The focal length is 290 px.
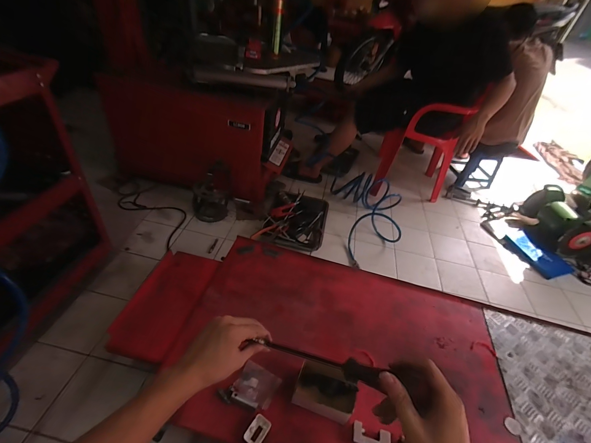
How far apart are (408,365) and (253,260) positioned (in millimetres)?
710

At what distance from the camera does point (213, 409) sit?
0.653m

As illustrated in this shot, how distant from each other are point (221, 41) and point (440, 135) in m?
1.184

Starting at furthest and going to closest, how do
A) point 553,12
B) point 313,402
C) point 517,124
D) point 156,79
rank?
point 553,12, point 517,124, point 156,79, point 313,402

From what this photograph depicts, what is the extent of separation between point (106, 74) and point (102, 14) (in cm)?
21.9

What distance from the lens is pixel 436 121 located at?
1500mm

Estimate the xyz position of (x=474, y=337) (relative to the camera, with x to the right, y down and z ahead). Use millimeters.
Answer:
(558, 363, 902)

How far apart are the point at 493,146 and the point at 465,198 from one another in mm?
363

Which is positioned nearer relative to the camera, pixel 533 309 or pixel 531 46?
pixel 533 309

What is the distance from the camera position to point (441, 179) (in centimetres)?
167.3

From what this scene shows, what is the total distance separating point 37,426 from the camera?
71.1cm

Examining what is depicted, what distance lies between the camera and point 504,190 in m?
1.916

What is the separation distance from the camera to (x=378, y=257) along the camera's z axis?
135.6 centimetres

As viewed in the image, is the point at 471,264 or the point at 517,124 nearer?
the point at 471,264

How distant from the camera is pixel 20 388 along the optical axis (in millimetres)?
737

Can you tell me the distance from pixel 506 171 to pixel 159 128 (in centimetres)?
235.6

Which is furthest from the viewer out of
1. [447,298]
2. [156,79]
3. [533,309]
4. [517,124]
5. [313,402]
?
[517,124]

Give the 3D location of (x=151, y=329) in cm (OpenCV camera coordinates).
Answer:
(-38.6, 29.2, 77.9)

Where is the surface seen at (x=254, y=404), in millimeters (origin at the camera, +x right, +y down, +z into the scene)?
(-95, 424, 670)

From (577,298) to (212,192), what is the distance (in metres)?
1.748

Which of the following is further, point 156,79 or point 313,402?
point 156,79

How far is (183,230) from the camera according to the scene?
1.320 m

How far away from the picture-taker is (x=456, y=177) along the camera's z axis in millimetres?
1911
